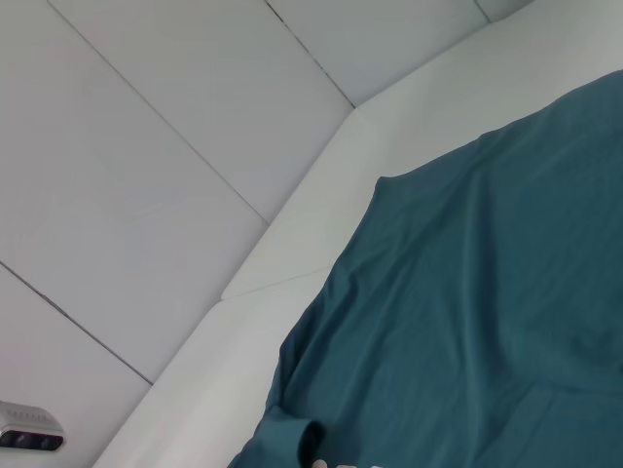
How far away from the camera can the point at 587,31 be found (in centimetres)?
75.6

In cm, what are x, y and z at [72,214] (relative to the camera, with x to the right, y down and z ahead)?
(-39.8, -3.6, 96.8)

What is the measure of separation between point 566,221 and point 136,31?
0.876 meters

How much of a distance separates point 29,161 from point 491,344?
0.791m

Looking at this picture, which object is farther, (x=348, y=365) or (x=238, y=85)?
(x=238, y=85)

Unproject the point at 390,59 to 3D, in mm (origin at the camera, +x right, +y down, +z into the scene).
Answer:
(154, -366, 1229)

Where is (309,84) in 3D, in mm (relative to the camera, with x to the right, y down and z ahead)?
(-17, -337, 1311)

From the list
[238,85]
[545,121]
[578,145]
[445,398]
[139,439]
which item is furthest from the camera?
[238,85]

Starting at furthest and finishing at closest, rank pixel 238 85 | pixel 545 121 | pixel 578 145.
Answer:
pixel 238 85 → pixel 545 121 → pixel 578 145

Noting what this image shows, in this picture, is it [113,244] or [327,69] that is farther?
[327,69]

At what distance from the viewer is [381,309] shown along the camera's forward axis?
60.4cm

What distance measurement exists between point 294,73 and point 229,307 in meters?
0.568

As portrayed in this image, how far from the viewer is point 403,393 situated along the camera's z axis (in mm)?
483

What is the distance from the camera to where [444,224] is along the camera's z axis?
643 millimetres

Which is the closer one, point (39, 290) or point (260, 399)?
point (260, 399)

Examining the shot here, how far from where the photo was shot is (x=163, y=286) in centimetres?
104.0

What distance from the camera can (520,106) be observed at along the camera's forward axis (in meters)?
0.737

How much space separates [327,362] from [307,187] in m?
0.624

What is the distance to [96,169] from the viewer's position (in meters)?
1.004

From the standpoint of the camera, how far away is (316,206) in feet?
3.436

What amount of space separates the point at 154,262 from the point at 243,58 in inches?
18.54

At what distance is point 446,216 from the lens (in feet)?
2.137

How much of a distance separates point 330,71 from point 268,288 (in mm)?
611
